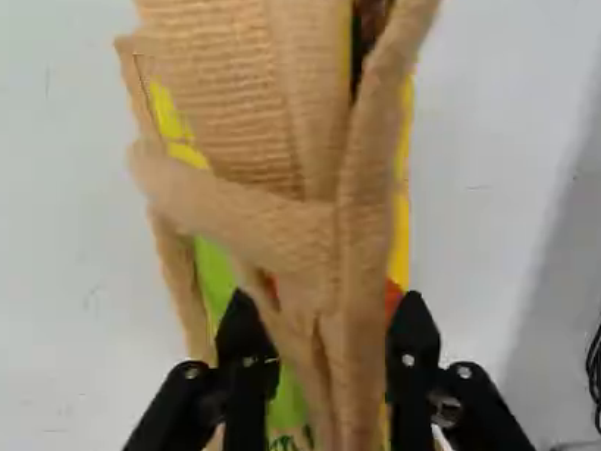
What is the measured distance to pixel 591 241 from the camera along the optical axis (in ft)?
1.34

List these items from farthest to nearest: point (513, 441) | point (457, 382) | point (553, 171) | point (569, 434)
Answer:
point (569, 434) > point (553, 171) > point (457, 382) > point (513, 441)

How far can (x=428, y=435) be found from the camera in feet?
0.33

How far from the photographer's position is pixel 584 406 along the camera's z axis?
0.49 m

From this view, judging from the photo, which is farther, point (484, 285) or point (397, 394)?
point (484, 285)

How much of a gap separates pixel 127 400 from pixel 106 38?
0.38 m

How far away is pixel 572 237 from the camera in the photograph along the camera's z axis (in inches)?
15.95

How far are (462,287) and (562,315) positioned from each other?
157 millimetres

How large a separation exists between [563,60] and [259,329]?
1.366 feet

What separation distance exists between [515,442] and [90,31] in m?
0.39

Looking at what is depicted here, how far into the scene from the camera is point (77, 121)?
32.7 cm

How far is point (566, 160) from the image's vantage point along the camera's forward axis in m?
0.38

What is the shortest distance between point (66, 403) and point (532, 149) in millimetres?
589

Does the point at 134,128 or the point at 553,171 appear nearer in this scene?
the point at 134,128

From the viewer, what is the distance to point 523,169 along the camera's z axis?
1.231ft

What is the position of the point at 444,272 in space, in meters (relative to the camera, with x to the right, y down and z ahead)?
(0.170, 0.056, 0.405)

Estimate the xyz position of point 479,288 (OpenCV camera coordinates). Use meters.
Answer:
(0.218, 0.078, 0.416)

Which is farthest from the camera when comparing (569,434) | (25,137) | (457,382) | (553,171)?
(569,434)

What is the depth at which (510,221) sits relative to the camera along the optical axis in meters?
0.39

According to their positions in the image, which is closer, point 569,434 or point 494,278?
point 494,278

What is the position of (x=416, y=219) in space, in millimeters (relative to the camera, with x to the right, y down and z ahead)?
(129, -6, 383)

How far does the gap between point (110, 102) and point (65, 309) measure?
21.5 cm

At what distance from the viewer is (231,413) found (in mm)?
111
